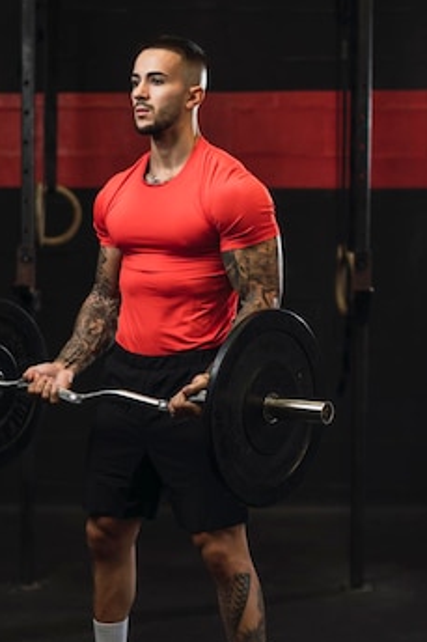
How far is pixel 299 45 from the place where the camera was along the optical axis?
439 cm

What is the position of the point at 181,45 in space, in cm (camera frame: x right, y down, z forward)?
(-6, -54, 243)

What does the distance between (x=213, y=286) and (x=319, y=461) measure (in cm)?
217

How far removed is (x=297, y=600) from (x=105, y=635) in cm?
101

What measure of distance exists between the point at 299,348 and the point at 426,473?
233cm

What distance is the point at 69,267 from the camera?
445 centimetres

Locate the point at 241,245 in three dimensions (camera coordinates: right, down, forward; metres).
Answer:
(0.05, -0.14, 2.34)

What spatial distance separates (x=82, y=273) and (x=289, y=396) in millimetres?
2289

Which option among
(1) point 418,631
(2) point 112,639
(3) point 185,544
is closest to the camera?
(2) point 112,639

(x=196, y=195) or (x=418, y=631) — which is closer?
(x=196, y=195)

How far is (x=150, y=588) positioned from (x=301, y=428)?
1.42 metres

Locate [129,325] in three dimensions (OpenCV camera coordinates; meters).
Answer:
(-0.17, 0.01, 2.47)

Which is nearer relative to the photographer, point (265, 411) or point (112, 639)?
point (265, 411)

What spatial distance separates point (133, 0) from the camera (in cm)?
439

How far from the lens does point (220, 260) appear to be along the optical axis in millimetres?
2407

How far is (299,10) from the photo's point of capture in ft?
14.4

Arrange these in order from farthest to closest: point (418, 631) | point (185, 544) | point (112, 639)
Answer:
point (185, 544) → point (418, 631) → point (112, 639)

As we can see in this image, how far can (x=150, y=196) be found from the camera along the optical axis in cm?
243

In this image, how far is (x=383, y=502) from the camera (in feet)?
14.8

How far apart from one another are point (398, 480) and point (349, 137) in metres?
1.24

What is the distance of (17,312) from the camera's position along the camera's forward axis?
104 inches

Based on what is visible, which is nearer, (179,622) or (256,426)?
(256,426)

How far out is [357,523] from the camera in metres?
3.61
